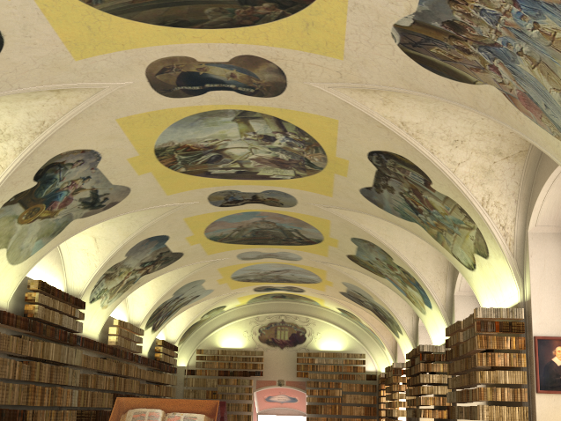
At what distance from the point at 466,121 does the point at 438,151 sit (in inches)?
35.3

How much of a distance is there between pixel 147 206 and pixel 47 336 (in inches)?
163

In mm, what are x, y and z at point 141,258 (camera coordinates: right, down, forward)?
(-4375, 1509, 24393)

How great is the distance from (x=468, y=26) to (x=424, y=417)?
14.1 metres

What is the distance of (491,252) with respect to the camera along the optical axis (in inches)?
605

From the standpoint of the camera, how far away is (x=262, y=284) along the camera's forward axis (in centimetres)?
3502

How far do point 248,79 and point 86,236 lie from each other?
10.1m

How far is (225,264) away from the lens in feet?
97.4

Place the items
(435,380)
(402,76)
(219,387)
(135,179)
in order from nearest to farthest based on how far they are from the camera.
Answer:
(402,76)
(135,179)
(435,380)
(219,387)

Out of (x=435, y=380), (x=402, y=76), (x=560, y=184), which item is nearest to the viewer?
(x=402, y=76)

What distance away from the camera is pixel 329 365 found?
126 feet

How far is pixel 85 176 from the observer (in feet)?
55.4

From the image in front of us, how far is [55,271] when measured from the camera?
2179cm

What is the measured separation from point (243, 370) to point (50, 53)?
1158 inches

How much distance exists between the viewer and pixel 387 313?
30761mm

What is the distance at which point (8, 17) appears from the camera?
10752 mm

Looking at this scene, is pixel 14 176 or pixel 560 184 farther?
pixel 14 176

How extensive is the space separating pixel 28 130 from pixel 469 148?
7993 mm

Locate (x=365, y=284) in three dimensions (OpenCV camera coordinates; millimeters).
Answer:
(3200, 2796, 29319)

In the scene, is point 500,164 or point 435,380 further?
point 435,380

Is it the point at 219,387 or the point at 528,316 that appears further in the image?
the point at 219,387

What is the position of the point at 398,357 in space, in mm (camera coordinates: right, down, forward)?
(5619, 6993, 37183)

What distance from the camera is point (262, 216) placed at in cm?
2309
